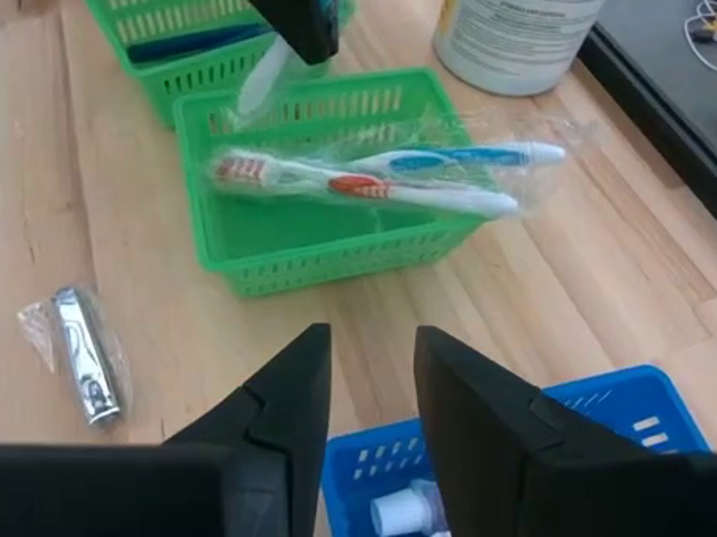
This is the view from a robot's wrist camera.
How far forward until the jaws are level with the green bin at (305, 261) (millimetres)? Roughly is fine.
~132 millimetres
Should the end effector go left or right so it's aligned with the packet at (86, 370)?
left
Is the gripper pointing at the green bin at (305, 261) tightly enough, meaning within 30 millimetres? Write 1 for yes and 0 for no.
0
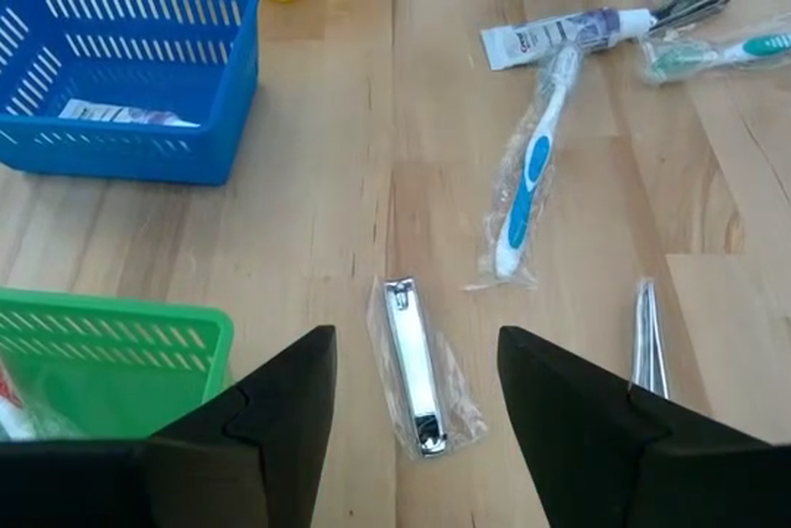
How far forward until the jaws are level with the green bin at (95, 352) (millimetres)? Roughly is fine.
~76 millimetres
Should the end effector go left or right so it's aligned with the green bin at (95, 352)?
left
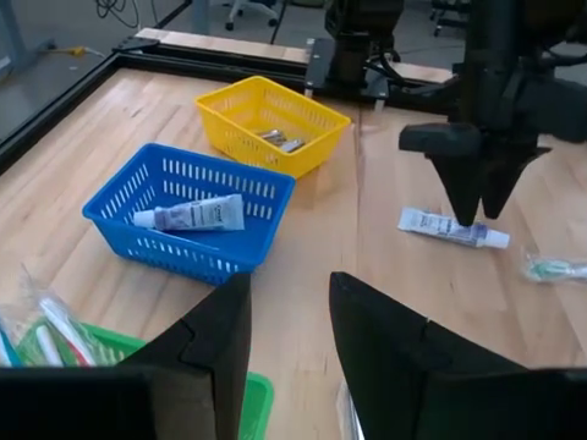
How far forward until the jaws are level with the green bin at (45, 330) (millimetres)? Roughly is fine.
~98 millimetres
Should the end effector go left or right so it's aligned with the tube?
right
